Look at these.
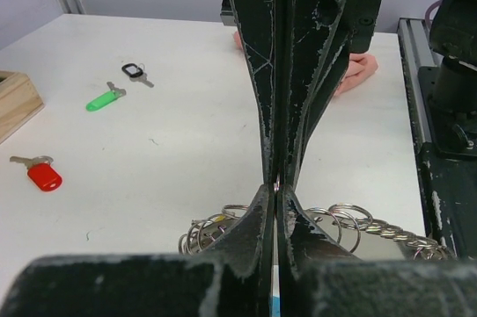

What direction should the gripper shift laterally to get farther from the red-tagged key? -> Right.
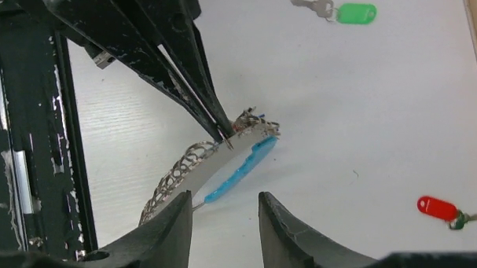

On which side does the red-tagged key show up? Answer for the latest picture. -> Right.
